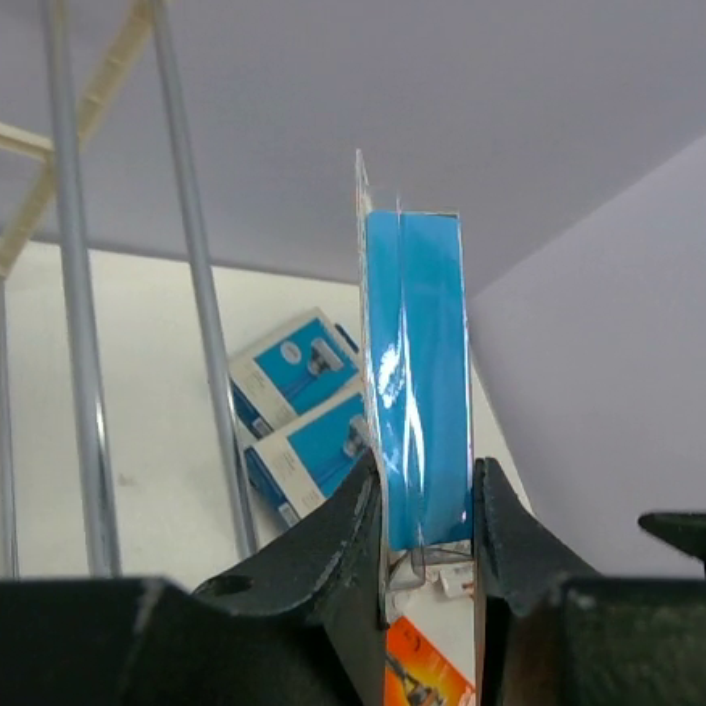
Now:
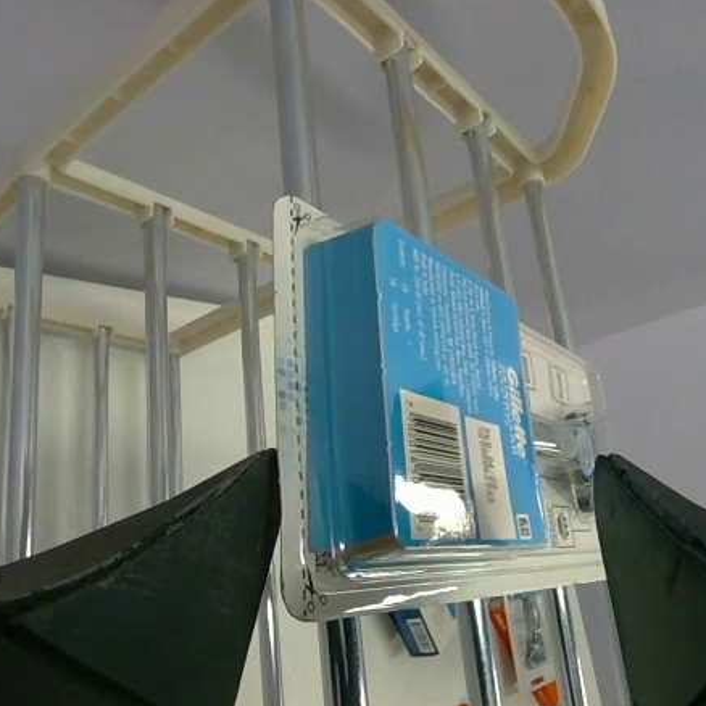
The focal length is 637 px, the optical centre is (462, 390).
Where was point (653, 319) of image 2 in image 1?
[559, 230]
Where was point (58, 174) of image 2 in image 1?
out of view
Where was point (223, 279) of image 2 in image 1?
[48, 213]
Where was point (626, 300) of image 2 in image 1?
[502, 204]
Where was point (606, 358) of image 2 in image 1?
[527, 280]
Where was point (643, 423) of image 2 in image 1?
[571, 334]
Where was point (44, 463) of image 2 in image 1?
out of view
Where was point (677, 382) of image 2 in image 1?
[594, 286]
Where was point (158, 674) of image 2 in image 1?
on the gripper
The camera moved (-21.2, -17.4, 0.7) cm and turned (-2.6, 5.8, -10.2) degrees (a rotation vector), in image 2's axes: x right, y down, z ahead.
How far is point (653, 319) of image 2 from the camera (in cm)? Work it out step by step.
In image 1: (559, 230)
Lens distortion: small
Corrected for the turn = (559, 230) rotated by (2.6, -5.8, 10.2) degrees = (524, 215)
Parallax in x = 524 − 653 = -129 px
Pixels from centre = 524 − 462 = 62 px
Depth = (focal length × move right − pixels from centre × move ahead) ÷ parallax = (637 × (-21.2) − 62 × 0.7) ÷ (-129) = (-13504.4 − 43.4) ÷ (-129) = -13547.8 ÷ (-129) = 105.0 cm
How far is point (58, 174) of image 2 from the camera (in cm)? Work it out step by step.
In image 1: out of view, so can't triangulate
Estimated depth ≈ 28.4 cm
